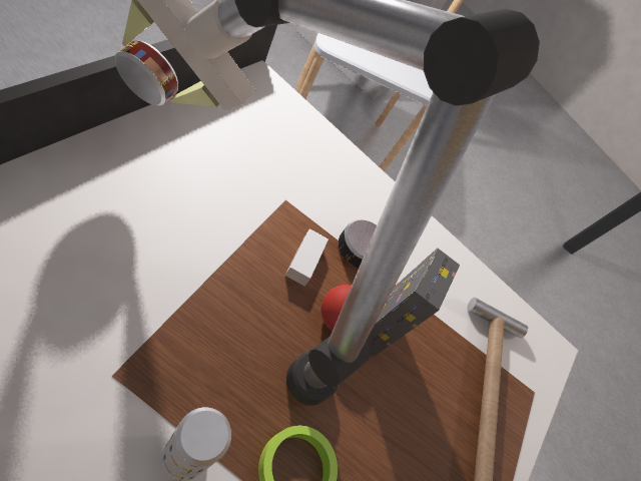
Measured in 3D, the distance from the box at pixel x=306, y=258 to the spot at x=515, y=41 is 19 inches.
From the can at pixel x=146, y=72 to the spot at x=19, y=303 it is 13 inches.
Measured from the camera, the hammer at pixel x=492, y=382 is 29 inches away.
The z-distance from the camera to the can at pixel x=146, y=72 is 24 inches.
